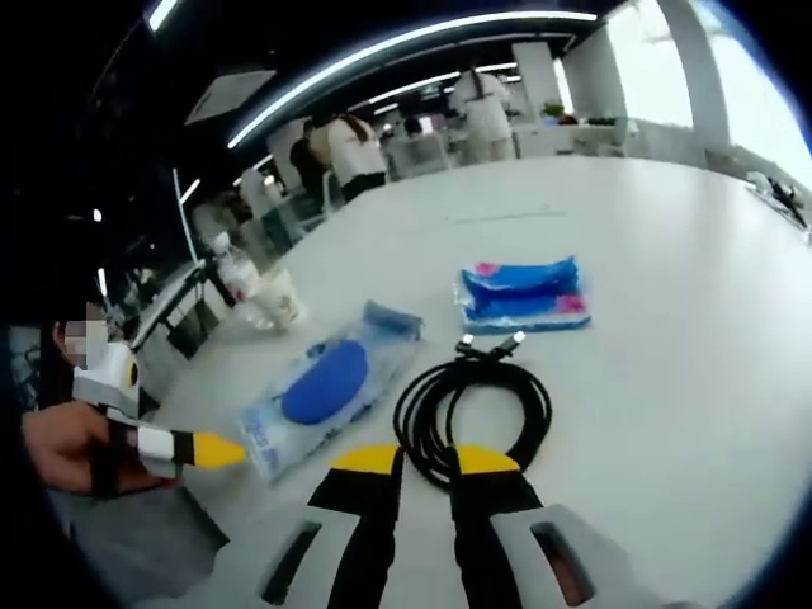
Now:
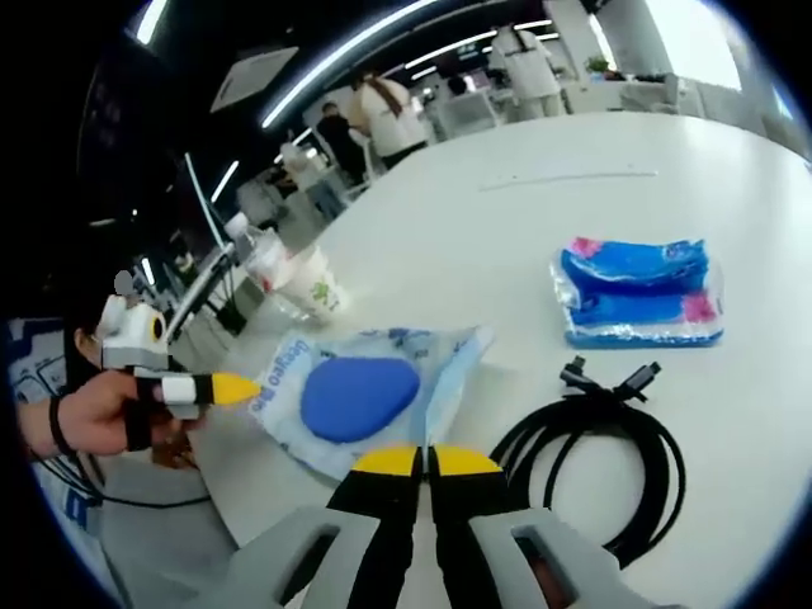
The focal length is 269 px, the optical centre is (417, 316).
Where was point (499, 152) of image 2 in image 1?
[439, 196]
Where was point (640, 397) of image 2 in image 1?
[509, 355]
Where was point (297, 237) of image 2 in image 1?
hidden
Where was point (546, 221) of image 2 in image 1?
[462, 253]
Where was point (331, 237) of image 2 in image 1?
[290, 262]
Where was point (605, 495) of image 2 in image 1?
[494, 424]
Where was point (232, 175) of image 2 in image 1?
[192, 194]
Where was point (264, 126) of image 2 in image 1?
[230, 146]
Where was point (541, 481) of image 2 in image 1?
[442, 420]
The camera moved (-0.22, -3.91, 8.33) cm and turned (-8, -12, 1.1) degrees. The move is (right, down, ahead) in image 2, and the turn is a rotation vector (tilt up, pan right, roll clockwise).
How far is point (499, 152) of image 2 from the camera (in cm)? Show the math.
Match in image 1: (439, 196)
Lens distortion: too large to triangulate
Estimated depth ≈ 50.8 cm
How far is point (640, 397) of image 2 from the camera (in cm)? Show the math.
Match in image 1: (509, 355)
Lens distortion: too large to triangulate
Estimated depth ≈ 9.6 cm
